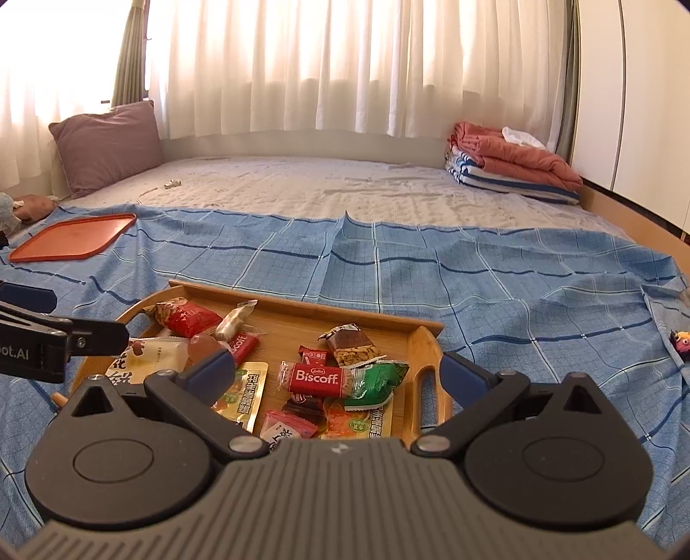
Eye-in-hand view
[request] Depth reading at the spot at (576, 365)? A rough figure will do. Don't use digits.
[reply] thirty-two centimetres
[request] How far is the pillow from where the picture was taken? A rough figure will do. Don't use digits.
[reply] one hundred ten centimetres
